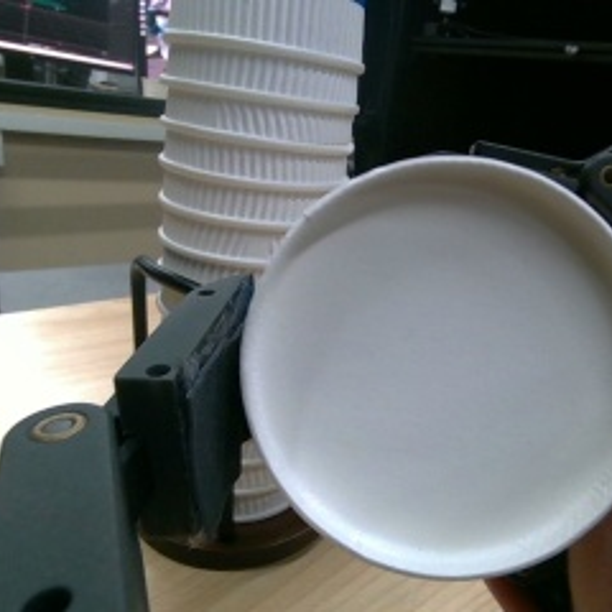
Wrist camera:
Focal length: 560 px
Operator: If you measured the ribbed paper cup at column 235, row 62 with a tape, what would you get along its longest side? A rough figure will do. Tell me briefly.
Robot: around 7 cm
Operator: Could you tell me whether the ribbed paper cup at column 235, row 62 would fit into a gap 3.1 cm wide? (yes/no)
Robot: yes
